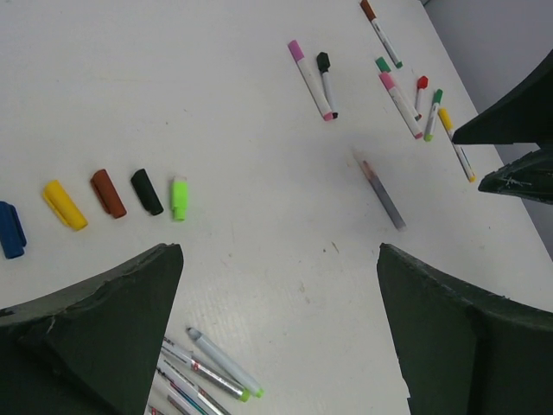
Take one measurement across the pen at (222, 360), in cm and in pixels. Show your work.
True size ≈ 8.3 cm
Edge pixels: (187, 329), (262, 394)
Size in pixels = sqrt((262 - 187)^2 + (394 - 329)^2) = 99 px
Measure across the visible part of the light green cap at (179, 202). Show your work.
True size ≈ 3.9 cm
Edge pixels: (179, 178), (179, 220)
Size in pixels = 220 - 178 = 42 px
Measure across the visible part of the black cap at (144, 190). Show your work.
True size ≈ 4.0 cm
Edge pixels: (136, 172), (156, 214)
Size in pixels = sqrt((156 - 136)^2 + (214 - 172)^2) = 47 px
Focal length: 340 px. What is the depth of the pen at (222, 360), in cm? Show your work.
Depth = focal length * true size / size in pixels = 340 * 8.3 / 99 = 28.5 cm
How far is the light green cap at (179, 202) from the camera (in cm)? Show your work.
Depth = focal length * true size / size in pixels = 340 * 3.9 / 42 = 31.6 cm
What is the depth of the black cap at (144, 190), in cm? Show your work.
Depth = focal length * true size / size in pixels = 340 * 4.0 / 47 = 28.9 cm
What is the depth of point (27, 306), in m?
0.080
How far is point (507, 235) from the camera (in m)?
0.571
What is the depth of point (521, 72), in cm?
64.7
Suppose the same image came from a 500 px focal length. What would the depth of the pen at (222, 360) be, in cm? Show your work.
Depth = focal length * true size / size in pixels = 500 * 8.3 / 99 = 41.9 cm
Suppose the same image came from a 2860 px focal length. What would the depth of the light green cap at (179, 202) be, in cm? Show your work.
Depth = focal length * true size / size in pixels = 2860 * 3.9 / 42 = 265.6 cm
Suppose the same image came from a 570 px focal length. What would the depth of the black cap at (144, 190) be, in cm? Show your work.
Depth = focal length * true size / size in pixels = 570 * 4.0 / 47 = 48.5 cm
